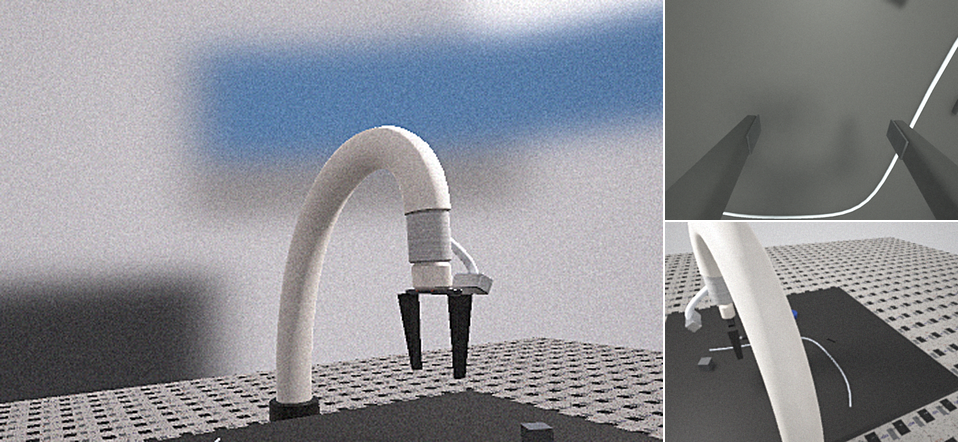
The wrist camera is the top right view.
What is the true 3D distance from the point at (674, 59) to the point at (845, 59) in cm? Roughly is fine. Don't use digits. nineteen centimetres
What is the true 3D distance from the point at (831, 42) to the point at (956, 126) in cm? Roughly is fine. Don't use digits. twenty-one centimetres
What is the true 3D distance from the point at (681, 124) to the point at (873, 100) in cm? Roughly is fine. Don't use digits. twenty-six centimetres
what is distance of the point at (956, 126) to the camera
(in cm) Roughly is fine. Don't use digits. twenty-five centimetres
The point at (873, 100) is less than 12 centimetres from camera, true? no
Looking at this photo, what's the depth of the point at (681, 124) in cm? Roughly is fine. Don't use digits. twenty-five centimetres
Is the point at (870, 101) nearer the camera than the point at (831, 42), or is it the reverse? the point at (831, 42)
